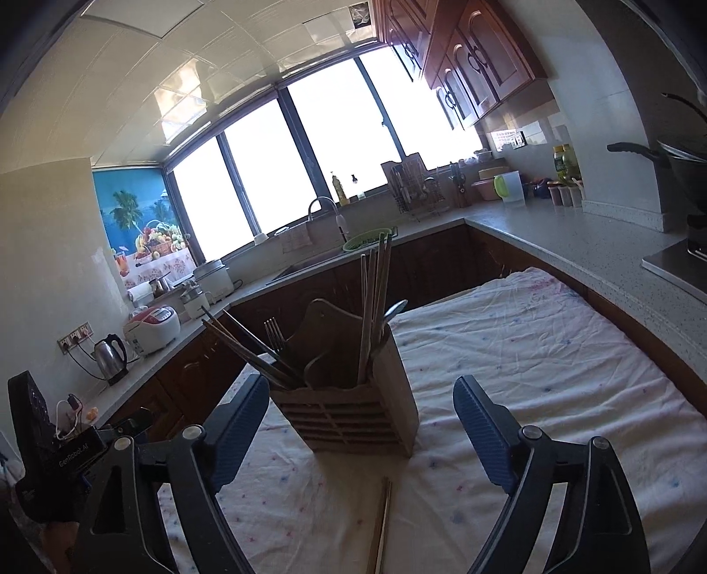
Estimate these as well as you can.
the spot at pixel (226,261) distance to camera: 2086 millimeters.
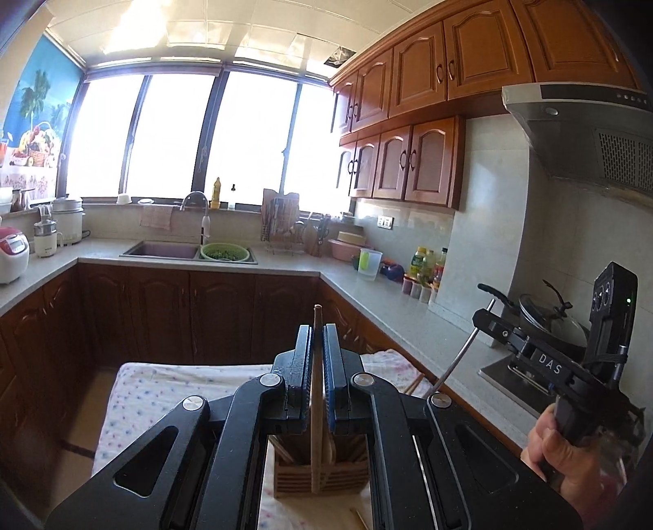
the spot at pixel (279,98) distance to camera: 1737 millimeters.
